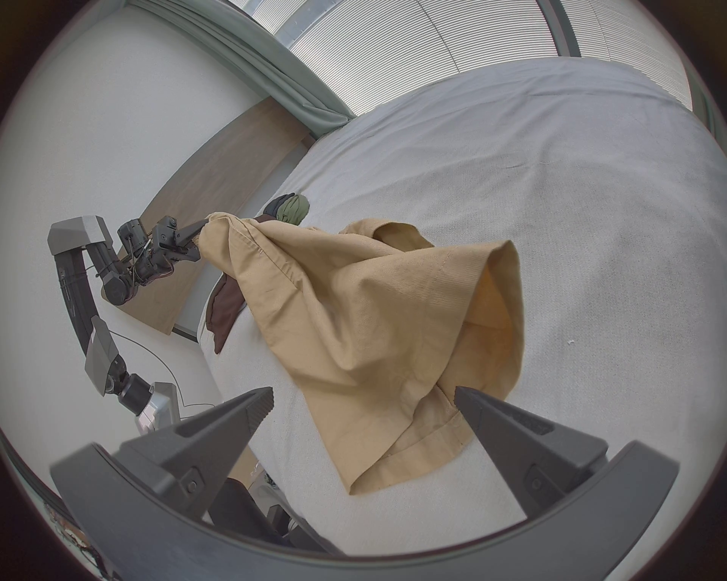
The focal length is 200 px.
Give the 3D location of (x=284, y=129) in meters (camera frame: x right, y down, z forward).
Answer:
(-0.508, -1.040, 0.987)

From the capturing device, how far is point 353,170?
44.9 centimetres

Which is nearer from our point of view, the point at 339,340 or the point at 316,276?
the point at 339,340

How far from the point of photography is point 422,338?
10.6 centimetres

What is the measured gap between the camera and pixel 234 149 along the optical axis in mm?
804

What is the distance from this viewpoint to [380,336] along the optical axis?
0.398ft

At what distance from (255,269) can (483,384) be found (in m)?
0.27

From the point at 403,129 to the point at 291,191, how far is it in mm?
483

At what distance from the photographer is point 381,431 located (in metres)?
0.14

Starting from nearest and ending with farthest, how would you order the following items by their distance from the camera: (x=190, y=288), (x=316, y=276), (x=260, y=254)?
(x=316, y=276), (x=260, y=254), (x=190, y=288)

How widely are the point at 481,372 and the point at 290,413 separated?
217mm

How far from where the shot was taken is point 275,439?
0.20 meters

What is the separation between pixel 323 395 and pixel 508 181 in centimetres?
31.7

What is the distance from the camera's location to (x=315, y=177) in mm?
607

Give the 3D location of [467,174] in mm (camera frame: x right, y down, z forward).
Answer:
(138, -154, 218)

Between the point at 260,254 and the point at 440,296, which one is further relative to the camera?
the point at 260,254

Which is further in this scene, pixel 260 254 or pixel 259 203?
pixel 259 203

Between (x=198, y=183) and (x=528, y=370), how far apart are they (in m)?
1.24

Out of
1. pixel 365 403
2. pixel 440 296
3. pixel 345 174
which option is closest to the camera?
pixel 440 296

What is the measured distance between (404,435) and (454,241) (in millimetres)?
184

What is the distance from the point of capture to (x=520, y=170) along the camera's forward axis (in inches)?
6.69

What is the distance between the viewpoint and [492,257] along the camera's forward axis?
74mm

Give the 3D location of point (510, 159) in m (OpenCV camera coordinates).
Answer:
(0.190, -0.168, 0.185)
